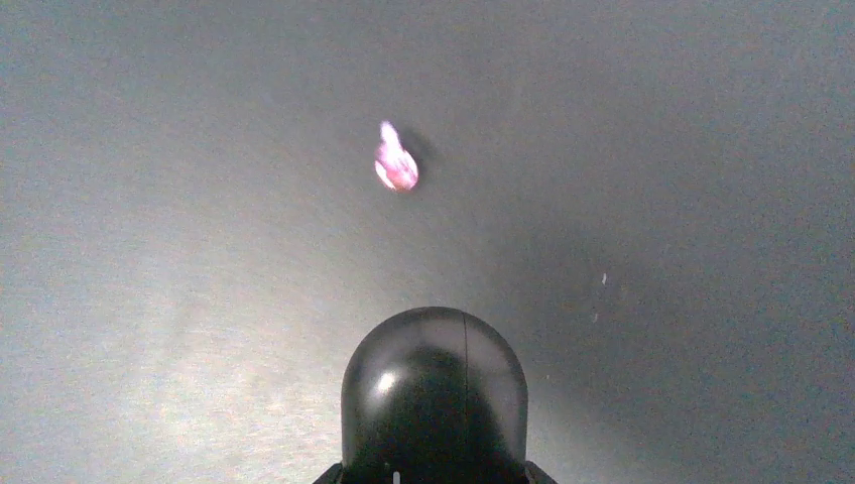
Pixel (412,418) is 4.3 inches above the table.
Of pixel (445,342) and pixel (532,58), pixel (532,58) is lower.
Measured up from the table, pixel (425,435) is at 4.3 inches.
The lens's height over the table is 7.8 inches.
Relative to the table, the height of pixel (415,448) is 4.3 inches.
